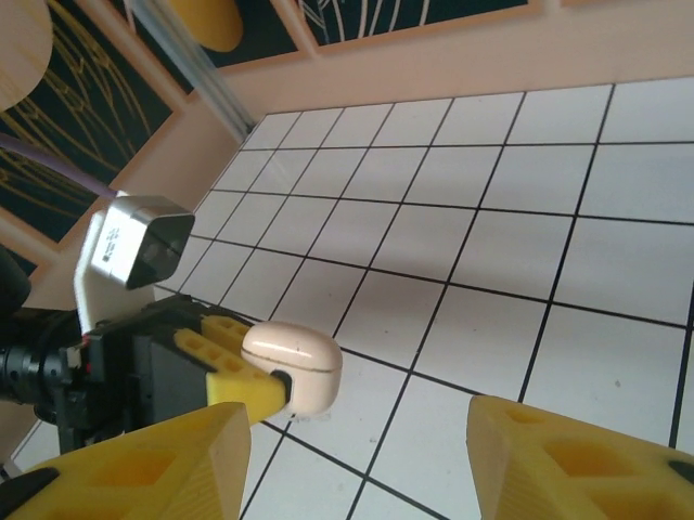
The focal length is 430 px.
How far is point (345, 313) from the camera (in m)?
0.48
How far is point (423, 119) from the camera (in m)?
0.62
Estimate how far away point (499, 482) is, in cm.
7.5
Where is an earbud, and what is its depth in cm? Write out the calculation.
Pixel: (295, 352)
Opposite edges: (265, 321), (333, 401)
Apparent size = sqrt((333 - 265)^2 + (401 - 321)^2) = 105 px
Actual size: about 5.3 cm
Depth = focal length * actual size / apparent size = 430 * 5.3 / 105 = 21.7 cm
